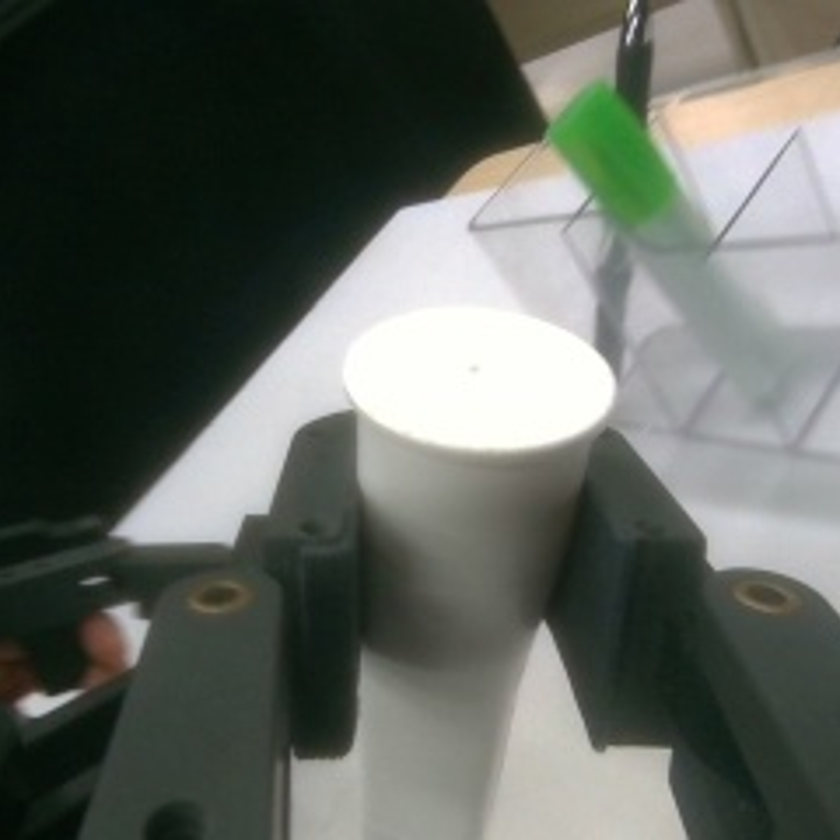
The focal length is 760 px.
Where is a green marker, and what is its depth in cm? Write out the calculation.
Location: (600, 138)
Opposite edges: (574, 102), (779, 385)
Apparent size = sqrt((779 - 574)^2 + (385 - 102)^2) = 349 px
Actual size ≈ 10.3 cm
Distance from the camera = focal length * actual size / apparent size = 760 * 10.3 / 349 = 22.4 cm
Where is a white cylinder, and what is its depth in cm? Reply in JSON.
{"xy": [481, 390], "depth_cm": 7.9}
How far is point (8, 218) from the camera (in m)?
1.076
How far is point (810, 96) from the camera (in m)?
0.214
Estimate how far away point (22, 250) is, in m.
1.086
